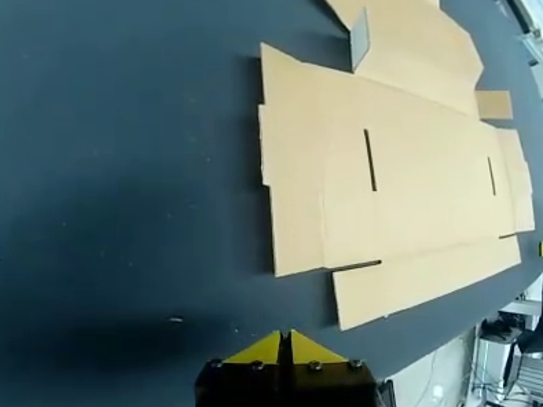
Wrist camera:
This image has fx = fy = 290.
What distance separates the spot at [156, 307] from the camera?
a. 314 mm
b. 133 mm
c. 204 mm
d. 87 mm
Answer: b.
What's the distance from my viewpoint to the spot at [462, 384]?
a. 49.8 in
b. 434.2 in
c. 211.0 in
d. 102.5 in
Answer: a.
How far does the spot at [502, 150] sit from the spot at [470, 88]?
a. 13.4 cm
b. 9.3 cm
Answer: b.
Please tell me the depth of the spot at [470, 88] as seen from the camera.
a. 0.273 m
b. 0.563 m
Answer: a.
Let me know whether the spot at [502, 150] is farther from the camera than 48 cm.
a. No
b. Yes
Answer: a.
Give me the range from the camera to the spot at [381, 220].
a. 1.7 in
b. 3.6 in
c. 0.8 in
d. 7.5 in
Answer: d.
